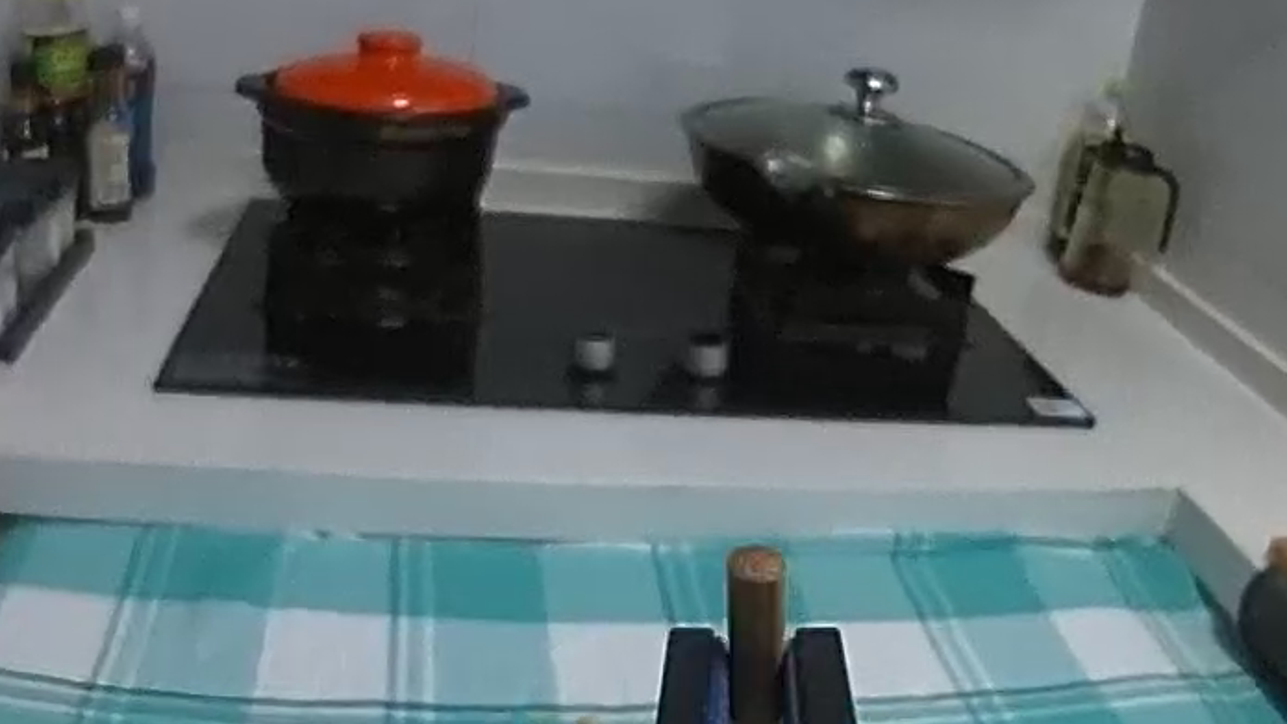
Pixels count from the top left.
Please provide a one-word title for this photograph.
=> Kitchen
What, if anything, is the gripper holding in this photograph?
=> The gripper is holding a brown, rod-shaped object that resembles a wooden handle.
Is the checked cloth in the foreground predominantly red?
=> No, the checked cloth is teal and white.
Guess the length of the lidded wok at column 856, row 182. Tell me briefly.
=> Estimated 30.7 cm.
